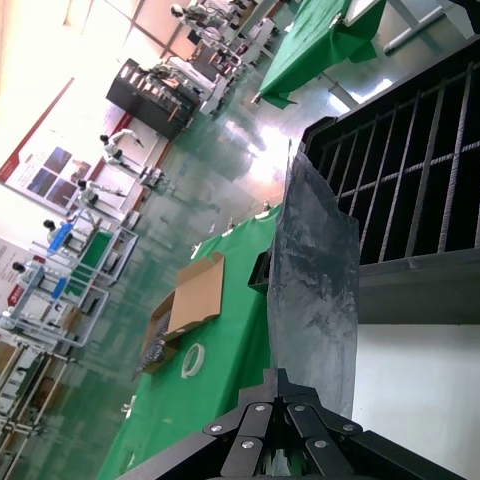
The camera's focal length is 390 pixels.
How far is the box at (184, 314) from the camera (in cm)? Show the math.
Real size ~ 43.8 cm
Opposite edges: (147, 372), (223, 256)
Size in the image = sqrt((223 - 147)**2 + (372 - 256)**2) = 139 px
Distance from the camera = focal length * real size / size in the image = 390 * 43.8 / 139 = 122.9 cm
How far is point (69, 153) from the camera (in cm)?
734.0
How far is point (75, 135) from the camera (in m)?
7.43
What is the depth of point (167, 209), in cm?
609.8
